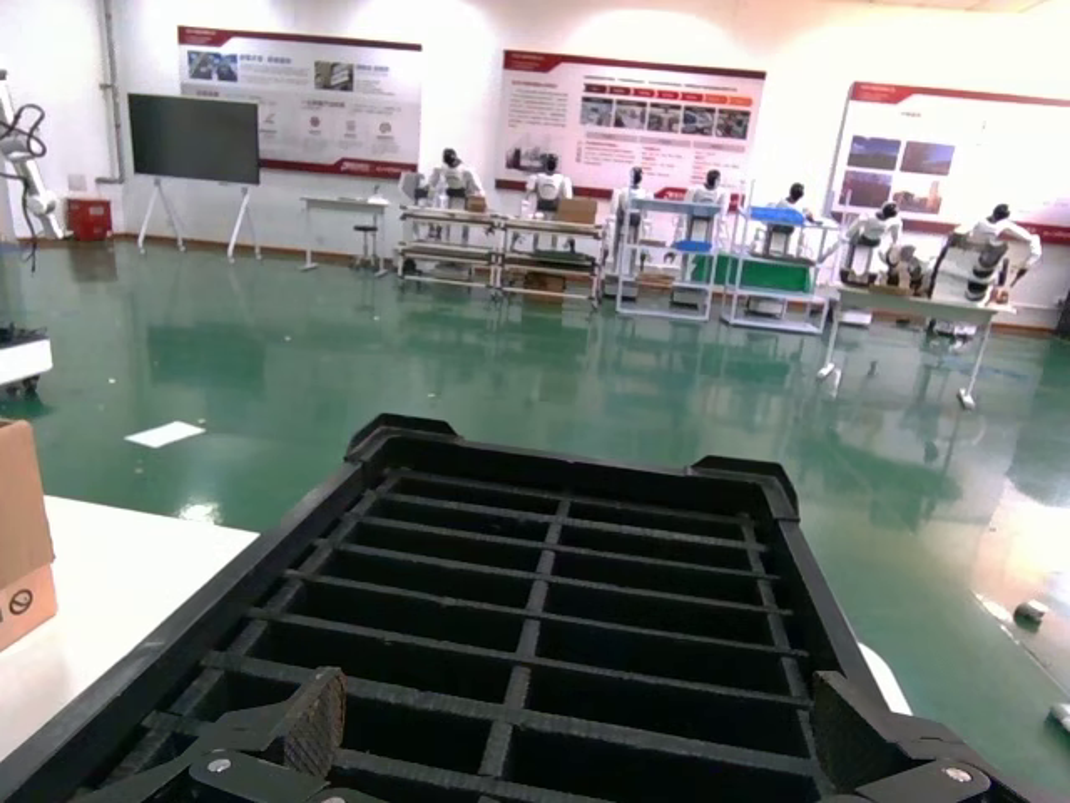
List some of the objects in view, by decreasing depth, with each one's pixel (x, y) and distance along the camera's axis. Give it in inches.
- stool: [368, 233]; 251.2 in
- white folding table: [375, 211]; 249.0 in
- white wall poster: [326, 104]; 244.5 in
- cardboard box: [534, 281]; 243.0 in
- red box: [87, 219]; 242.4 in
- white humanoid robot: [453, 183]; 238.1 in
- white wall poster: [602, 117]; 237.3 in
- black display screen: [184, 138]; 234.9 in
- white humanoid robot: [626, 228]; 234.8 in
- cardboard box: [575, 209]; 234.6 in
- white humanoid robot: [545, 189]; 234.3 in
- white humanoid robot: [713, 193]; 232.4 in
- white humanoid robot: [977, 265]; 166.8 in
- white folding table: [119, 574]; 22.7 in
- cardboard box: [27, 591]; 19.3 in

